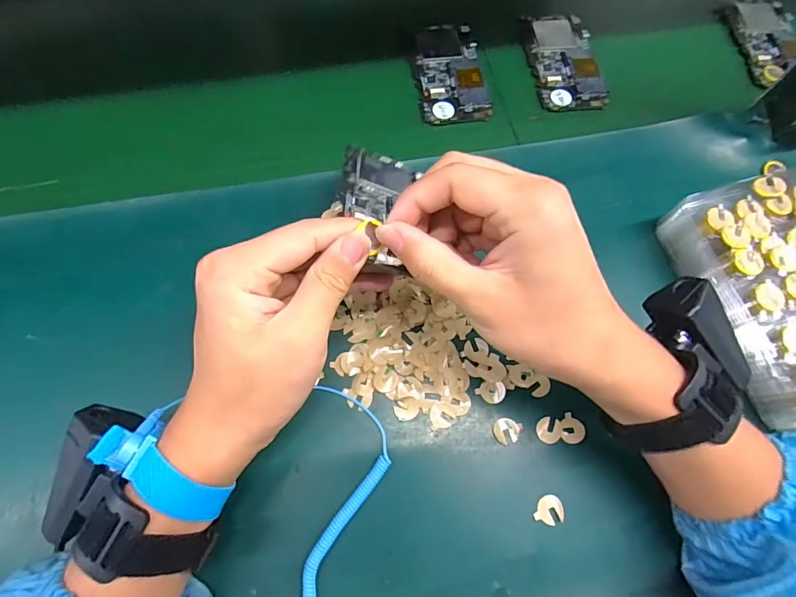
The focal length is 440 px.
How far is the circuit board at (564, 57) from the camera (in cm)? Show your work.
Opposite edges: (550, 15), (579, 110)
Physical size ~ 9.7 cm
Apparent size = sqrt((579 - 550)**2 + (110 - 15)**2) = 99 px
Distance = focal length * physical size / apparent size = 440 * 9.7 / 99 = 43.1 cm
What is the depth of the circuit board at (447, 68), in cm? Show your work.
Opposite edges: (452, 24), (452, 123)
Physical size ~ 9.5 cm
Apparent size = 123 - 24 = 99 px
Distance = focal length * physical size / apparent size = 440 * 9.5 / 99 = 42.2 cm
